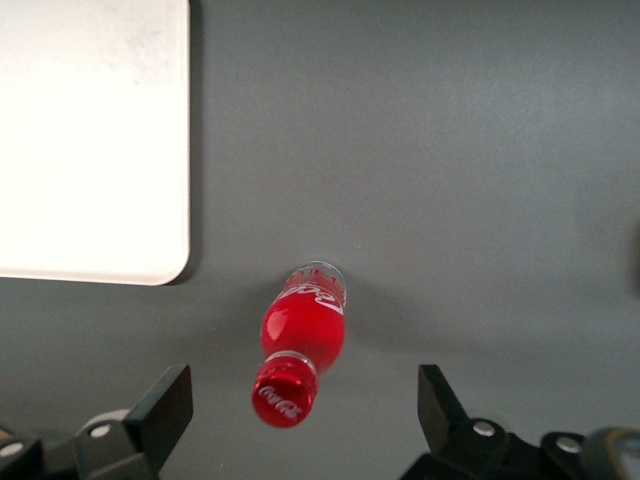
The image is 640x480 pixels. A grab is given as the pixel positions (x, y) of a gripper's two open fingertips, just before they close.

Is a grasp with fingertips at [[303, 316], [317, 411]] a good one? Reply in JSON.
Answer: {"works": true}

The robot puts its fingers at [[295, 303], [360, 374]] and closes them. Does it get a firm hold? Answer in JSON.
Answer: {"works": false, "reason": "slips"}

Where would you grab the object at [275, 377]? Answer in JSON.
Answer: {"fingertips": [[242, 354], [338, 380]]}

